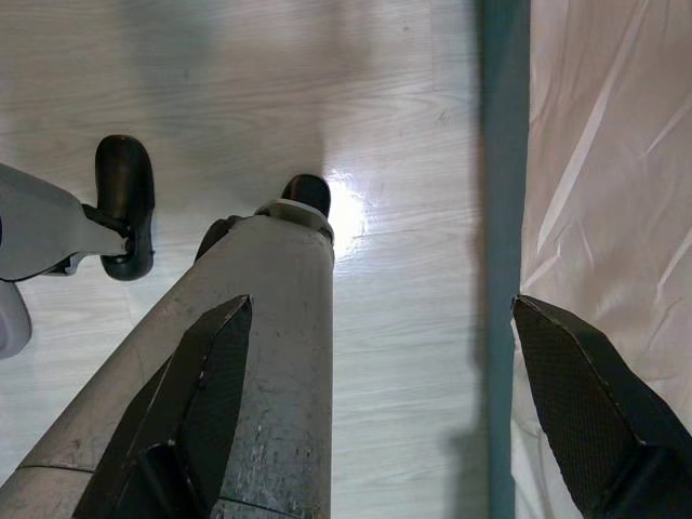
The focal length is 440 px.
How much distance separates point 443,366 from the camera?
0.685 meters

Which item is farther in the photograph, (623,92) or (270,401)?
(623,92)

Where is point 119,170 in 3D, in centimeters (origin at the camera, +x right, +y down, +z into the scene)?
(-28.9, -10.7, 55.4)

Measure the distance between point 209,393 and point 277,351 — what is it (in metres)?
0.052

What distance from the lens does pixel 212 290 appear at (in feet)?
0.483

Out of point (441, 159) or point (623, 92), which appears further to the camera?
point (441, 159)

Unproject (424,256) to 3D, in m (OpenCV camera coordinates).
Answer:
(0.112, 0.003, 0.631)

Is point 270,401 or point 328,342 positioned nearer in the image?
point 270,401

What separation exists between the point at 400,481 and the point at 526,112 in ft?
2.095

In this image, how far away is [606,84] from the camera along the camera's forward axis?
11.39 inches

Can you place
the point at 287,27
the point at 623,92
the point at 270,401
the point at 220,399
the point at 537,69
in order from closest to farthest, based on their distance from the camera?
the point at 220,399
the point at 270,401
the point at 623,92
the point at 537,69
the point at 287,27

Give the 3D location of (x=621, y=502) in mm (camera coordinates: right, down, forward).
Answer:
(45, 41, 72)

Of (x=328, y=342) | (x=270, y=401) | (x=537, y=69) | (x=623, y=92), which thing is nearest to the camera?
(x=270, y=401)

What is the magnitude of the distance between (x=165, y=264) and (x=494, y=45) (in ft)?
1.668

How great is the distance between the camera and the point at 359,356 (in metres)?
0.682

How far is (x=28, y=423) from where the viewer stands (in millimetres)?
697

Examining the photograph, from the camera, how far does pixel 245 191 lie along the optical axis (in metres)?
0.596

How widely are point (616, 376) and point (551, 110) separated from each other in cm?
32.2

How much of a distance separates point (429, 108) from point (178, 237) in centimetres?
38.2

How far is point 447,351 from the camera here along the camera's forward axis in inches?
26.67

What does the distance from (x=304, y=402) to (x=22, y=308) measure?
690 millimetres

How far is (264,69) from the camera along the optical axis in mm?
549

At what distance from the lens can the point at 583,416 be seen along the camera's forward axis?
81 mm
